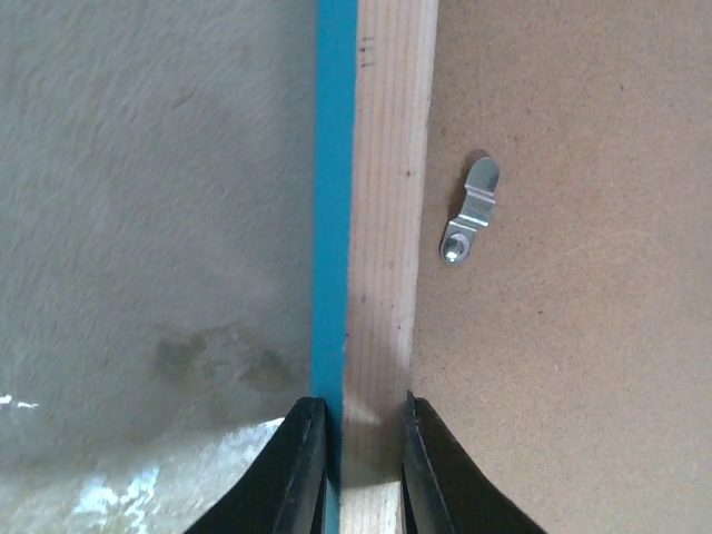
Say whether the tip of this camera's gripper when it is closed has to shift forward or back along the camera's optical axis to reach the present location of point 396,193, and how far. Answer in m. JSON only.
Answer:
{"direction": "back", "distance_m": 0.022}

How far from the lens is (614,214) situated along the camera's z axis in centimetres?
11.5

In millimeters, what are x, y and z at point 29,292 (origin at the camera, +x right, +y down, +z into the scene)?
(-57, 4, 75)

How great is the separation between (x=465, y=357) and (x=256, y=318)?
0.177ft

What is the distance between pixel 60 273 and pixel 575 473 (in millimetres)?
150

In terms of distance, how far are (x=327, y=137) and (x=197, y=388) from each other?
5.8 centimetres

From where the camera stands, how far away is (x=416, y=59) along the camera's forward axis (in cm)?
6.9

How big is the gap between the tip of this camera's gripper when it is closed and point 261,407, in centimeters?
2.3

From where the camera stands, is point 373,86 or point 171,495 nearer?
point 373,86

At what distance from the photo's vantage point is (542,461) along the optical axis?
0.427ft

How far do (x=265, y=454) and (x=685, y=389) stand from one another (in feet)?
0.472

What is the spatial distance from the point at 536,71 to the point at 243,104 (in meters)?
0.067

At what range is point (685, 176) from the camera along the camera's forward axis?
0.396 feet

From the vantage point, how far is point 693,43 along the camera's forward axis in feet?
0.367

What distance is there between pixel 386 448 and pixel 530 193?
68 millimetres

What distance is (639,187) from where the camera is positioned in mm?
116

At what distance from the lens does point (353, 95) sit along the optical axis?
0.069m

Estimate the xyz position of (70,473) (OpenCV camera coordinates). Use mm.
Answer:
(-57, 41, 85)

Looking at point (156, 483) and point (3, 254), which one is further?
point (156, 483)

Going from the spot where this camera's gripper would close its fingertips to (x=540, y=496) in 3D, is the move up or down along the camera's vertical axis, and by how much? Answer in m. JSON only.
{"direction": "down", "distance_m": 0.037}

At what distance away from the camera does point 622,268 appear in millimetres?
121

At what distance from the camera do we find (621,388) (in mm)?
132

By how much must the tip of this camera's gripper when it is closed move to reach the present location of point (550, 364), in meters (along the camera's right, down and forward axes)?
(0.053, -0.007, 0.026)

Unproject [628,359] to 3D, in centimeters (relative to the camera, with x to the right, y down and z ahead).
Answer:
(8.2, 2.8, 13.0)

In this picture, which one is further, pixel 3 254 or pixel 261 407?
pixel 261 407
